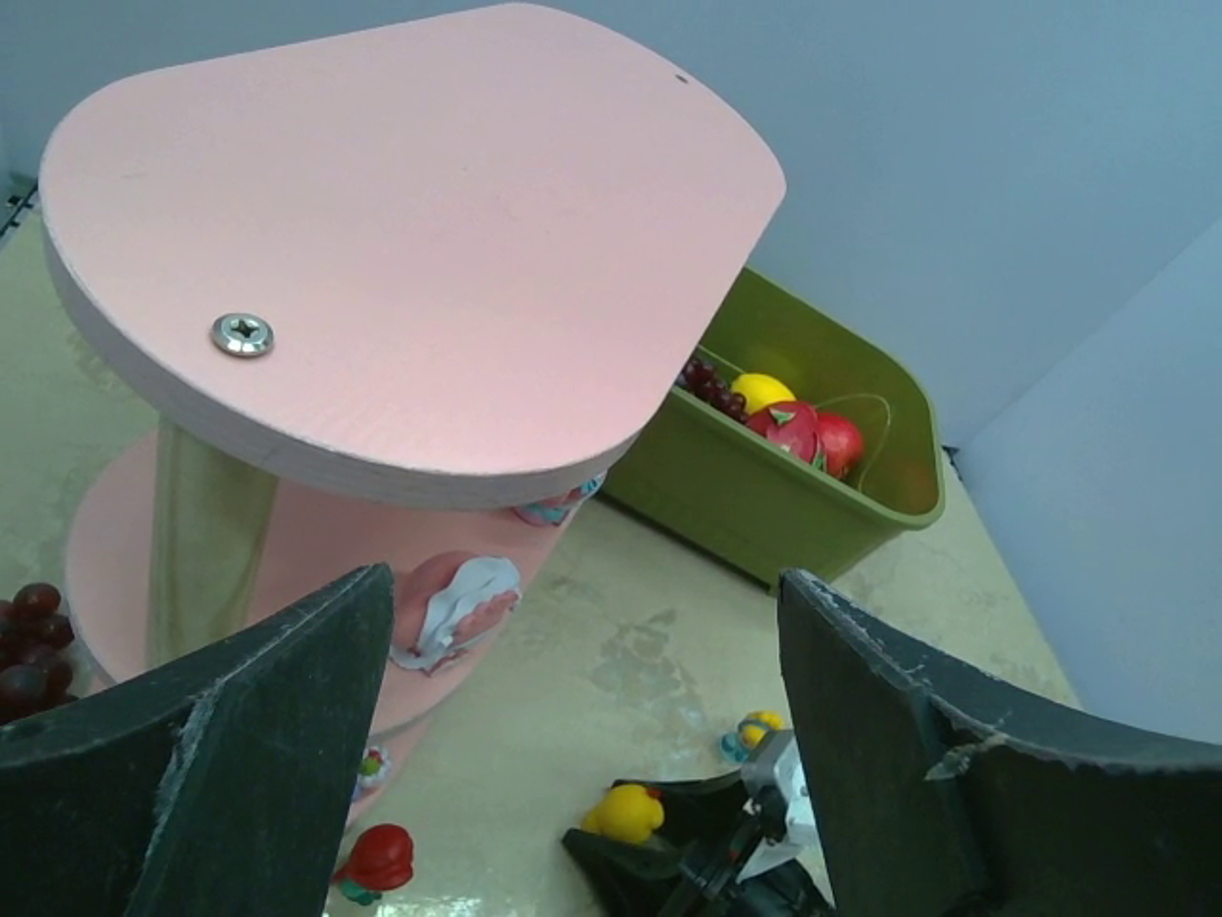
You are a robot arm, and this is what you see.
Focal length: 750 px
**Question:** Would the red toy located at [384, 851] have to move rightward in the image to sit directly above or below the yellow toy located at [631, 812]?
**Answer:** yes

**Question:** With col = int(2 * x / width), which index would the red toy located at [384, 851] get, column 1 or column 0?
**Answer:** column 0

